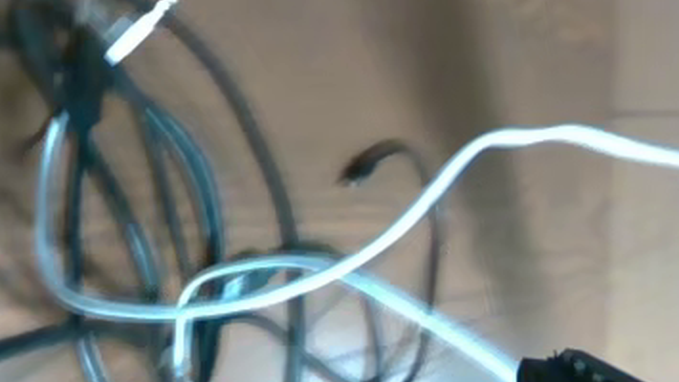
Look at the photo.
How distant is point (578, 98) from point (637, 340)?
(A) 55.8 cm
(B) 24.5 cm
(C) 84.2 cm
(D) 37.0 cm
(D) 37.0 cm

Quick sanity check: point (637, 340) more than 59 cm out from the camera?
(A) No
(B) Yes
(B) Yes

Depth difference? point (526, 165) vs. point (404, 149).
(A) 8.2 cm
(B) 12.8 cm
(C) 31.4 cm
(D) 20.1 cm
(D) 20.1 cm

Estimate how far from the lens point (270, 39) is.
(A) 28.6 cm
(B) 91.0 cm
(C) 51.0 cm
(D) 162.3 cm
(A) 28.6 cm

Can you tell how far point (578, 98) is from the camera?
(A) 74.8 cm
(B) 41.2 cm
(A) 74.8 cm

